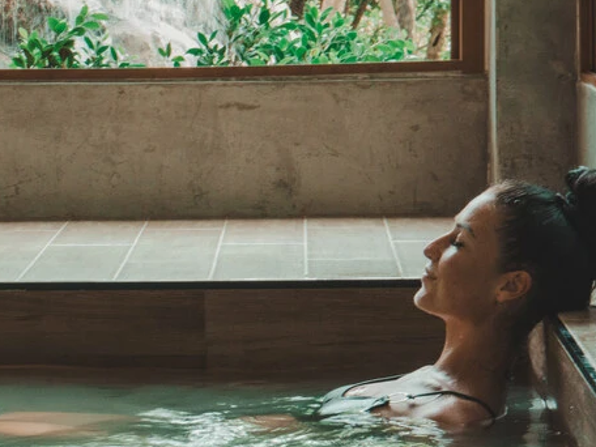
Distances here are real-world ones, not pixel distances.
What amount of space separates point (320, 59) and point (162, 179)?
88 centimetres

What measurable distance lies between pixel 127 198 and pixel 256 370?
67.0 inches

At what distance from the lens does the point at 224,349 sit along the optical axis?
15.5 feet

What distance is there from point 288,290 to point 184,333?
1.12ft

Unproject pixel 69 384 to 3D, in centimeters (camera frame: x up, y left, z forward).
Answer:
(-47, 66, 451)

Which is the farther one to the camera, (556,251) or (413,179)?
(413,179)

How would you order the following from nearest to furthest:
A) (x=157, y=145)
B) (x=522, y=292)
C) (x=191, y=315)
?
(x=522, y=292), (x=191, y=315), (x=157, y=145)

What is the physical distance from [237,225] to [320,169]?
449 millimetres

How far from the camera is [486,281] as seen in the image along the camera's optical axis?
364cm

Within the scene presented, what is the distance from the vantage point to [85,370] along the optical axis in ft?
15.3

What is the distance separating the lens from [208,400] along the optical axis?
14.1 feet

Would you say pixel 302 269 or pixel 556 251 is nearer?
pixel 556 251

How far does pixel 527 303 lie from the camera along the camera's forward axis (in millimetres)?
3678

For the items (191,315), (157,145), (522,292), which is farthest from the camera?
(157,145)

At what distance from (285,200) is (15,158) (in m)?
1.08

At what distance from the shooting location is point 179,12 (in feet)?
21.5

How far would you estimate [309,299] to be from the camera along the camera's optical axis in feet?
15.4

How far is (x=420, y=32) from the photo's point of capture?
6.45 metres

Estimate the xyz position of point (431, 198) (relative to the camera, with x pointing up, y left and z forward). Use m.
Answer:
(0.10, -0.54, 6.18)

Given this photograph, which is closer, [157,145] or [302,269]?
[302,269]

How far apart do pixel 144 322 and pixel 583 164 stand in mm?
1767

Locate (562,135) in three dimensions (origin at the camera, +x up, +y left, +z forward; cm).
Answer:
(33, -98, 564)

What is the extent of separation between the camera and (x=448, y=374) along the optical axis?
3761 mm
